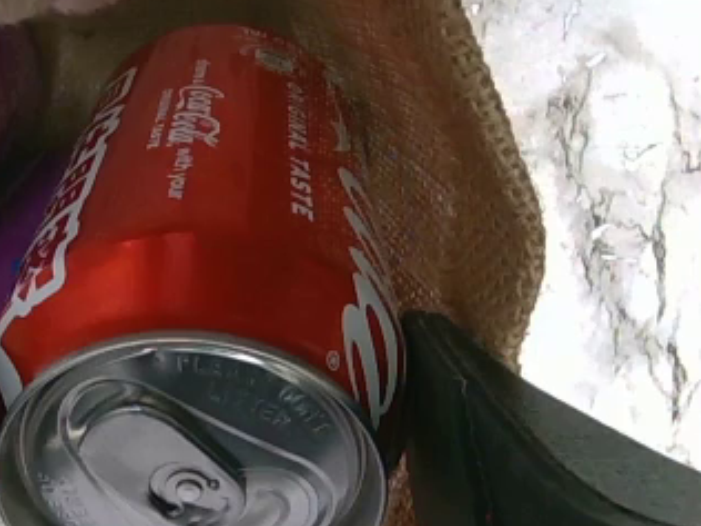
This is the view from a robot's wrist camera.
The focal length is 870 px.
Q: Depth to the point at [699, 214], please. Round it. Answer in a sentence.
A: That's 29 cm.
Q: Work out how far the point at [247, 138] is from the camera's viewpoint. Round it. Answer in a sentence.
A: I'd say 14 cm.
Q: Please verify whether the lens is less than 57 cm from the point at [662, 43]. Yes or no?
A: Yes
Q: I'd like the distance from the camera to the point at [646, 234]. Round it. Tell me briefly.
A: 29 cm, roughly.
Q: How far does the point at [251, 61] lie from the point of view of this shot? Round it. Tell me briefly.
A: 17 cm or so.
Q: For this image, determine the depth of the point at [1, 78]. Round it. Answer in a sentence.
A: The depth is 19 cm.
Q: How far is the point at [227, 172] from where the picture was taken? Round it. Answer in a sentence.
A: The depth is 13 cm.
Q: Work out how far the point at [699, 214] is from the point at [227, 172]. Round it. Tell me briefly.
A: roughly 21 cm
